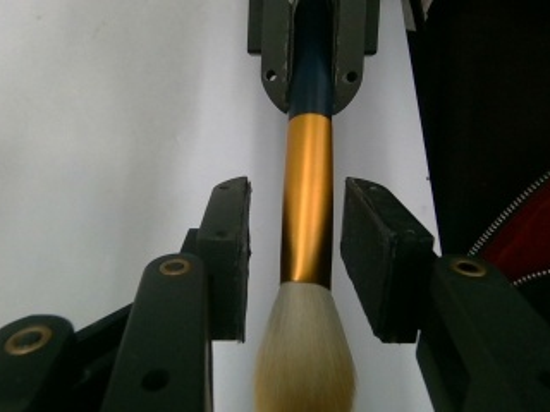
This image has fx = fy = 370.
farthest of the point at (236, 366) and the point at (212, 299): point at (236, 366)
the point at (54, 158) depth estimate (centimetres): 18.7
sensor-to-point at (59, 66) distance (centimetres): 20.2
the point at (95, 203) distance from viewpoint (centimetres): 18.5
the point at (234, 127) distance to camera (centimetres): 21.3
distance camera to the point at (74, 208) (centimetres): 18.2
